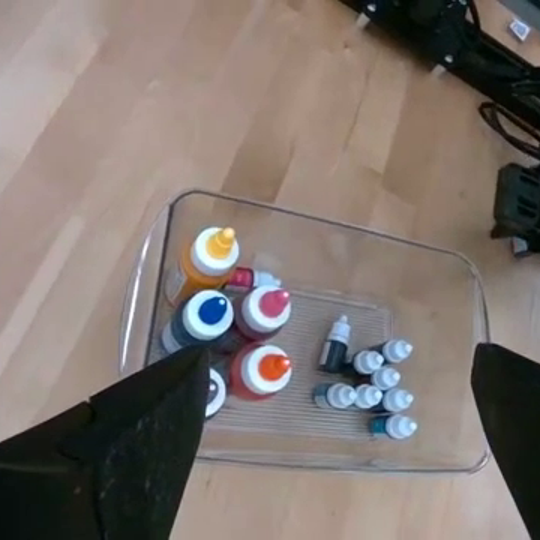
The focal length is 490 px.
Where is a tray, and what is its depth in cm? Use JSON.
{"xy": [404, 287], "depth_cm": 47.1}
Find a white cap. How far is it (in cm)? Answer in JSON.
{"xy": [368, 392], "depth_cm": 37.6}
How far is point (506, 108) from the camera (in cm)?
61.1
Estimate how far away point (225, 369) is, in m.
0.31
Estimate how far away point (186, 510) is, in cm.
33.8
